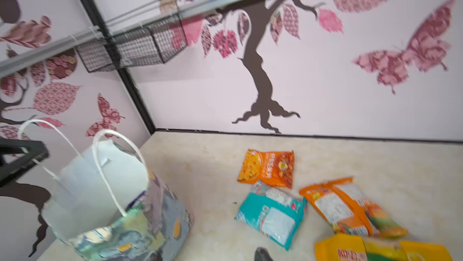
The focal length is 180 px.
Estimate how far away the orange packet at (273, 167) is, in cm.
52.2
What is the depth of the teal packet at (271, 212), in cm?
41.0
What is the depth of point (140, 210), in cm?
25.6
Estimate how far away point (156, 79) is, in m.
0.799
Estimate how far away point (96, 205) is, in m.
0.406
